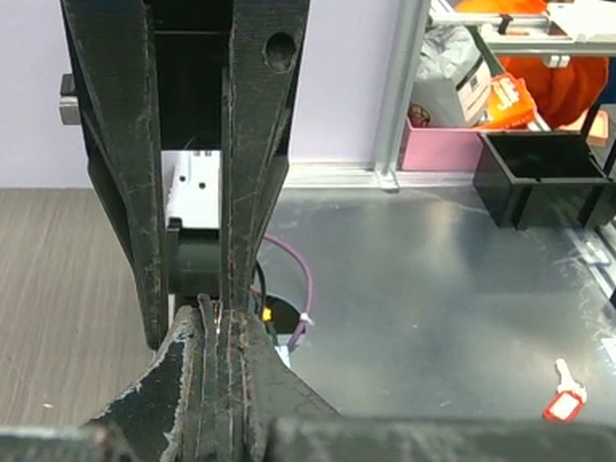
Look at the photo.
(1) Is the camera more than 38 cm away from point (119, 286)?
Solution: Yes
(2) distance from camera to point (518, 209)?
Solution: 80.9 cm
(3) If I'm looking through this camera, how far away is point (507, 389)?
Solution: 63.6 cm
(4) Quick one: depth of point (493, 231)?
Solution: 83.0 cm
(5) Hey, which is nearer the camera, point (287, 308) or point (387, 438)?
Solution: Point (387, 438)
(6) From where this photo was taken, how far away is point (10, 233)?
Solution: 74.1 cm
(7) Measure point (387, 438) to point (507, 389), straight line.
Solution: 64.6 cm
